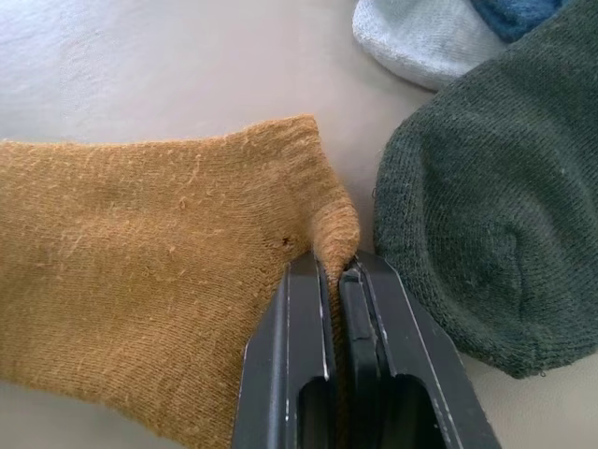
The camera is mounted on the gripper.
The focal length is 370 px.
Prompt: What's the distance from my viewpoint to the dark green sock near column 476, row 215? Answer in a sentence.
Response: It's roughly 3.7 inches from the lens.

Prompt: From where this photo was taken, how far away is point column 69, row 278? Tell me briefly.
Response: Around 3.9 inches.

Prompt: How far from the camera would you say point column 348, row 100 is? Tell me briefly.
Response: Estimated at 5.2 inches.

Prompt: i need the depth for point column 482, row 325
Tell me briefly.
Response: About 3.4 inches from the camera.

